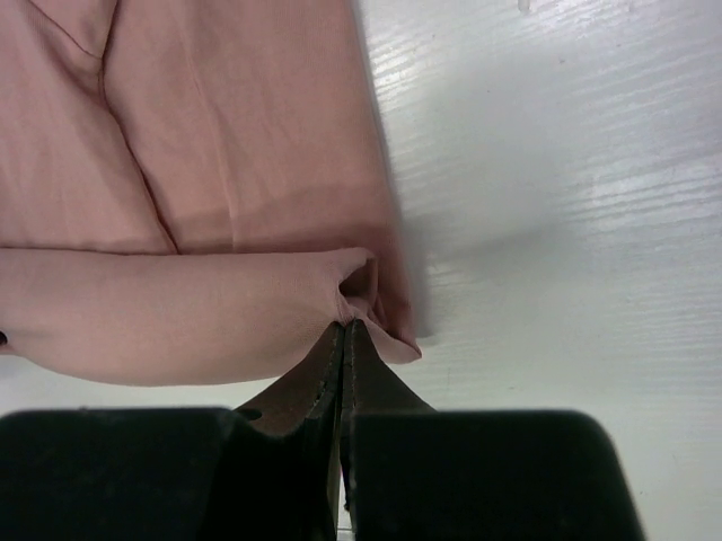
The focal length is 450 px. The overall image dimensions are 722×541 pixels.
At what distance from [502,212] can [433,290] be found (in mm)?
43

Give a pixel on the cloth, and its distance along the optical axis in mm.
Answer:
[305, 295], 167 mm

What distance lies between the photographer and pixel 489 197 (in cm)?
16.4

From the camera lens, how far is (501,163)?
0.158 meters

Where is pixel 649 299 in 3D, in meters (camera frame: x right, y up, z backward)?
(0.105, -0.009, -0.162)

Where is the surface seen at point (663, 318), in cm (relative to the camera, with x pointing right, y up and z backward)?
(11.1, -1.7, -16.3)

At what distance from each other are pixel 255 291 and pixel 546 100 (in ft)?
0.417

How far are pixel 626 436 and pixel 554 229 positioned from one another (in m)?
0.099

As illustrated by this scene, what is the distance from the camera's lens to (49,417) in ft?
0.113

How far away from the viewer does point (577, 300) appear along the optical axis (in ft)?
0.559

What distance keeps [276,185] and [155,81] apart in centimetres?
6.5

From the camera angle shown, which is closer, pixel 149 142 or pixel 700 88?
pixel 700 88

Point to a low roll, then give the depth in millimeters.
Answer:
(170,310), 202 millimeters

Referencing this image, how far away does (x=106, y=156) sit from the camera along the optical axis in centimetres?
19.8

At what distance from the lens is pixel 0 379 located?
0.319m

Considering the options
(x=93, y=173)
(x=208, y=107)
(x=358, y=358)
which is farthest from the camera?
(x=93, y=173)

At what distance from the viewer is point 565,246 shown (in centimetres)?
16.3

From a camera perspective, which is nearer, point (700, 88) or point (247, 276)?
point (700, 88)

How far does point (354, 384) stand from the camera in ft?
0.301
